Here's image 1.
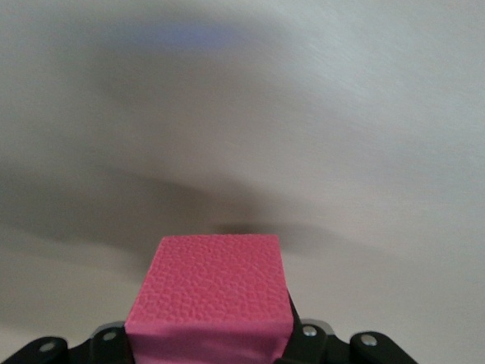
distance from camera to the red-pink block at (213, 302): 117 mm
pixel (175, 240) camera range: 157 mm
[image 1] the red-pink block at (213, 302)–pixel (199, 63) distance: 115 mm
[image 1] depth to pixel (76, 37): 155 mm
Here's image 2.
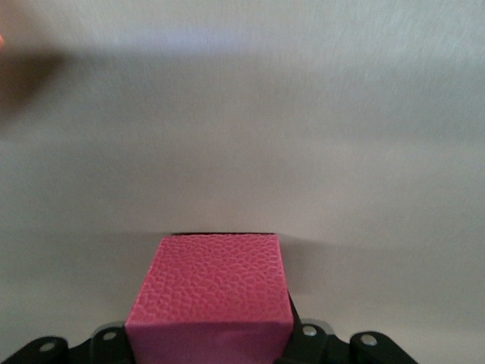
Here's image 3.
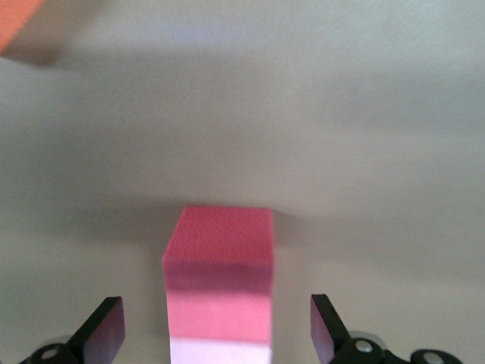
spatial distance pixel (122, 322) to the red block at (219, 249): 57 mm
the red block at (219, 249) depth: 165 mm
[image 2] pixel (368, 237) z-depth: 159 mm
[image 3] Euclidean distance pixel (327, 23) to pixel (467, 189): 143 mm
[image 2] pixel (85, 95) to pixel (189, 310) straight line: 100 mm
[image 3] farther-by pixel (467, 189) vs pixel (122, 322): 66 mm
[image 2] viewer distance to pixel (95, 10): 122 mm
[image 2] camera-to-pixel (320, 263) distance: 167 mm
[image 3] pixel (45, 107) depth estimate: 196 mm
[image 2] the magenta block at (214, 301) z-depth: 121 mm
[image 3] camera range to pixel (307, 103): 192 mm
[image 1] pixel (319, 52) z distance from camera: 161 mm
